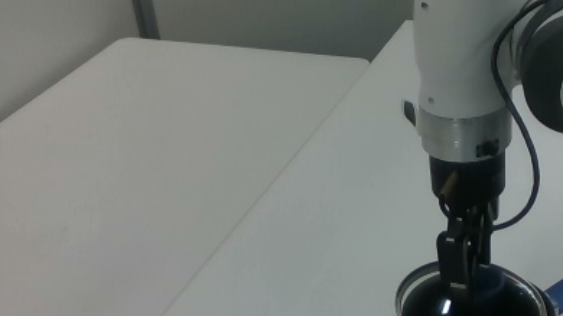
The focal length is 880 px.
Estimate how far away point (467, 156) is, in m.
0.813
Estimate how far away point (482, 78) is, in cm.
77.0
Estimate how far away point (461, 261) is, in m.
0.857
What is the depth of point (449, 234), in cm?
85.7
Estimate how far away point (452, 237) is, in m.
0.853
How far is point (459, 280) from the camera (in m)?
0.876
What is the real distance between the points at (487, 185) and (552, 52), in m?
0.183
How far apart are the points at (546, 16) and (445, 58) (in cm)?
9.1
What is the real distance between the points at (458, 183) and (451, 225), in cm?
4.8
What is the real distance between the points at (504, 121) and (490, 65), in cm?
6.5
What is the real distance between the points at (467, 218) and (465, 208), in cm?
1.2
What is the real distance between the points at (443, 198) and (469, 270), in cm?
8.4
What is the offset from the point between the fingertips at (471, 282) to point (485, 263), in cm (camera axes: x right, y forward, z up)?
1.9, 2.0, 2.0
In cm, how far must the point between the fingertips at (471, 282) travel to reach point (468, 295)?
4.2
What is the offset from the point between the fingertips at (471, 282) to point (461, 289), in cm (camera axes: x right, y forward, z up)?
-1.7, -5.0, -0.6
